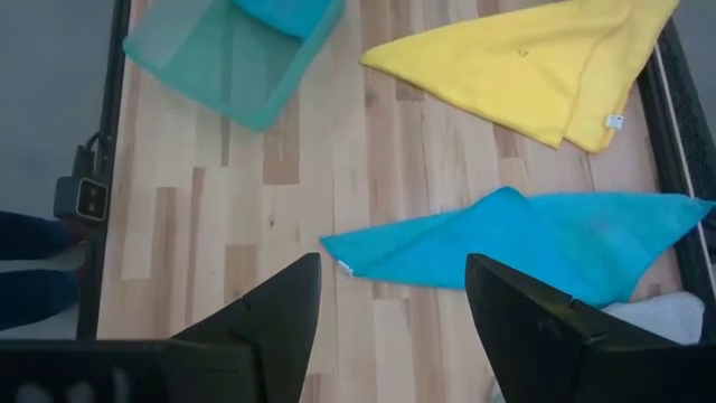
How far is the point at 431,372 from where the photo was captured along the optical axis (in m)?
0.42

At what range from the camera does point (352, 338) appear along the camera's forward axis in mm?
425

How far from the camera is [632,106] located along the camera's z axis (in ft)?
1.70

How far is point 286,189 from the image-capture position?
45.9cm

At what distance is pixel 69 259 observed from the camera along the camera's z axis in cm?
123.9

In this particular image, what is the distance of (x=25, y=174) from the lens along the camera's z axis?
50.90 inches

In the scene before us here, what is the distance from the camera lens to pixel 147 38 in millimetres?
463

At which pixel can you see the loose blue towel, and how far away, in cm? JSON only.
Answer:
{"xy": [526, 242], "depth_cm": 45.4}

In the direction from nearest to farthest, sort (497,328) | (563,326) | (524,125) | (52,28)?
(563,326) < (497,328) < (524,125) < (52,28)

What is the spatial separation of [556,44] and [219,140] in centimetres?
49.5

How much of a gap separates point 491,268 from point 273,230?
1.251 ft

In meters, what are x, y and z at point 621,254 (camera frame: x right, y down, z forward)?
(0.328, 0.063, 0.446)

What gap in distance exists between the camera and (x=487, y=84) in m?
0.50

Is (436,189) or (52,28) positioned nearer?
(436,189)

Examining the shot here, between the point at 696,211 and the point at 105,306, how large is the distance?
725mm

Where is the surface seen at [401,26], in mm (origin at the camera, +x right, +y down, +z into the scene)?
(62, -257, 522)

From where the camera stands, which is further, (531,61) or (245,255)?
(531,61)

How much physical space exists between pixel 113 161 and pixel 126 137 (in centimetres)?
3.6
